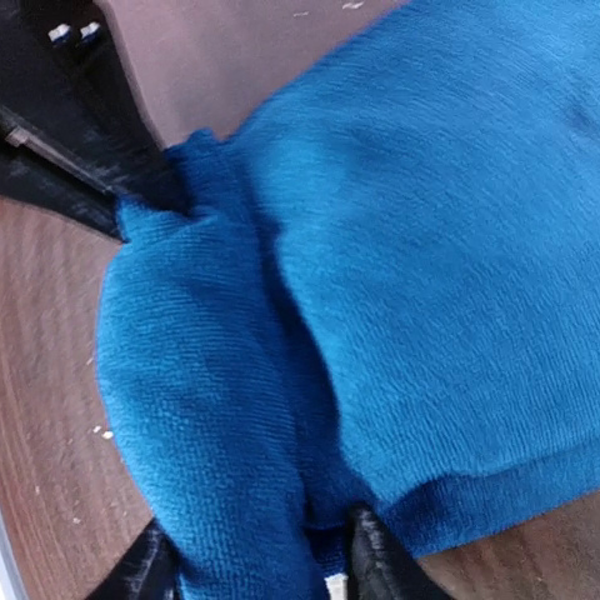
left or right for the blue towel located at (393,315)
right

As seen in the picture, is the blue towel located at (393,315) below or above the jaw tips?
above

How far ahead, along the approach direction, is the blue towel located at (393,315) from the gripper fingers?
approx. 2.1 centimetres

